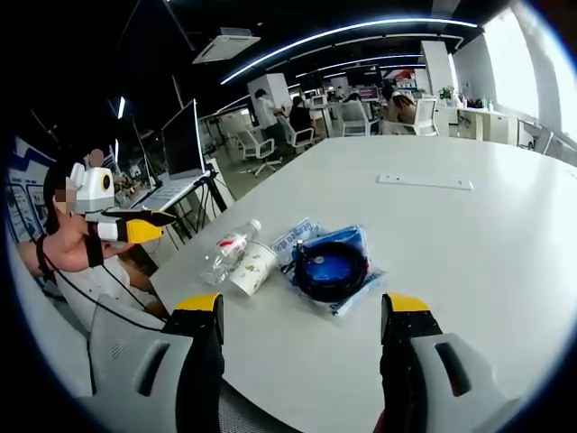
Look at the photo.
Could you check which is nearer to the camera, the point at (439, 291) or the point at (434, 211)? The point at (439, 291)
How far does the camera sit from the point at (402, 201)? 40.1 centimeters
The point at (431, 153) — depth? 58.6 centimeters
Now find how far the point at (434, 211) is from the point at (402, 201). 8.4 centimeters
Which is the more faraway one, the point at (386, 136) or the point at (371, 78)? The point at (371, 78)
